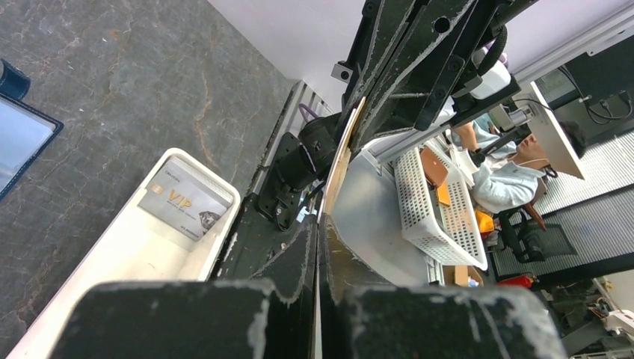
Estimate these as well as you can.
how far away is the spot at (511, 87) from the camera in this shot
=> Around 485mm
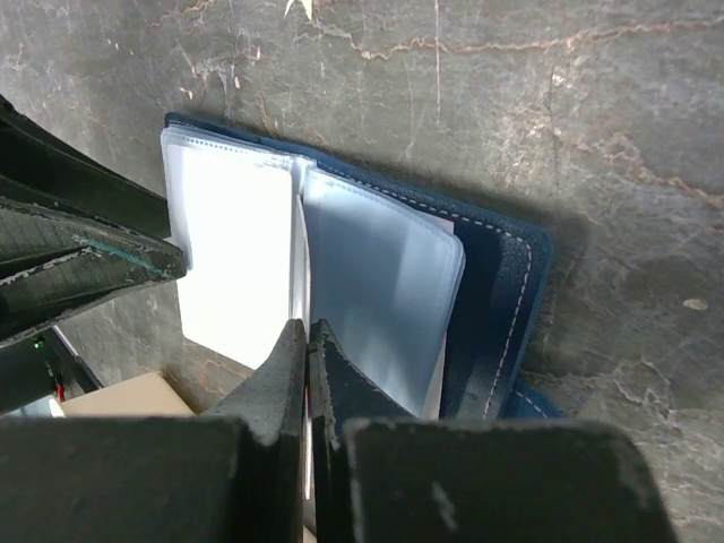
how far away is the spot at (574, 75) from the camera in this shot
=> Around 103mm
